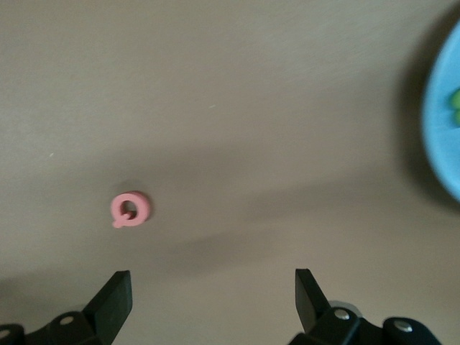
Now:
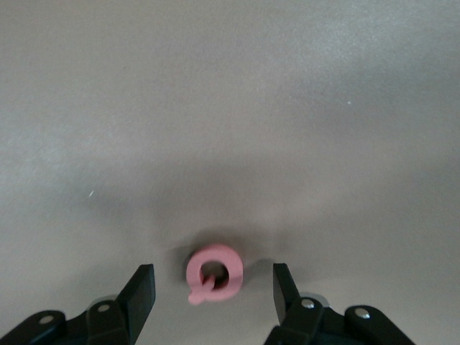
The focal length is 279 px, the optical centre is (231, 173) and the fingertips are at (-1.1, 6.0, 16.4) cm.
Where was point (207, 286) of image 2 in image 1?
[125, 217]
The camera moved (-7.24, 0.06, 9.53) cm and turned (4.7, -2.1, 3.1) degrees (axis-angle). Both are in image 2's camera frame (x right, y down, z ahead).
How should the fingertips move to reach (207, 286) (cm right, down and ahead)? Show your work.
Match in image 1: (125, 217)
Lens distortion: small
Corrected for the turn = (125, 217) rotated by (-4.7, 2.1, -3.1) degrees = (138, 246)
Disparity in x = 138 - 207 = -69 px
Pixels from centre = 138 - 231 = -93 px
Depth = (focal length × move right - pixels from centre × move ahead) / disparity = (279 × (-7.24) - (-93) × 9.53) / (-69) = (-2019.96 - (-886.29)) / (-69) = -1133.67 / (-69) = 16.4 cm
Right of the camera = (x - centre x) × depth / focal length = (207 - 231) × 16.4 / 279 = -1.4 cm
Down from the camera = (y - centre y) × depth / focal length = (286 - 173) × 16.4 / 279 = 6.6 cm
Offset = (right, down, depth) - fingertips = (-1.4, 6.6, 16.4) - (-1.1, 6.0, 16.4) = (-0.3, 0.6, 0.0) cm
Between the fingers? yes
